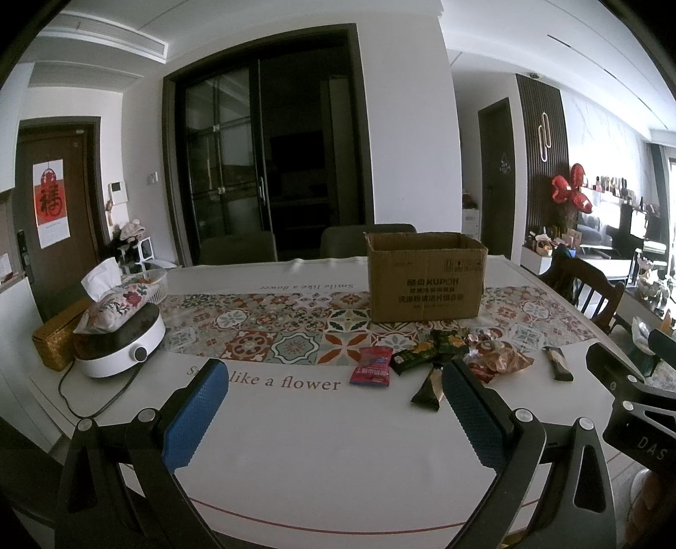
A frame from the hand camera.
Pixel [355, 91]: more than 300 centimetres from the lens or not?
no

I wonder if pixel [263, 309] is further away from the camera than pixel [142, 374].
yes

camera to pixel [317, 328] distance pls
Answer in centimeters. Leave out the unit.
51.5

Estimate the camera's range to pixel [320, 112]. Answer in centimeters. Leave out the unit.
152.6

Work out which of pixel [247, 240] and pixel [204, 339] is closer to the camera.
pixel [204, 339]

